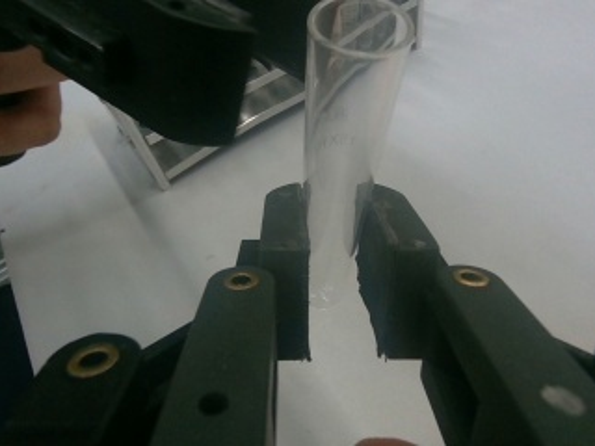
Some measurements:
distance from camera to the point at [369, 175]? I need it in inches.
About 3.2 inches

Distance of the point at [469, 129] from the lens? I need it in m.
About 0.265 meters

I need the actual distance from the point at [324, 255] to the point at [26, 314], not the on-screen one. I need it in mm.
About 213 millimeters

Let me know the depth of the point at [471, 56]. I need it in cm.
About 31.7 centimeters

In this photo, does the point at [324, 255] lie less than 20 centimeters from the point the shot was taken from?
Yes

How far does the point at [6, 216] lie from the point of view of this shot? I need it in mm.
About 289 millimeters

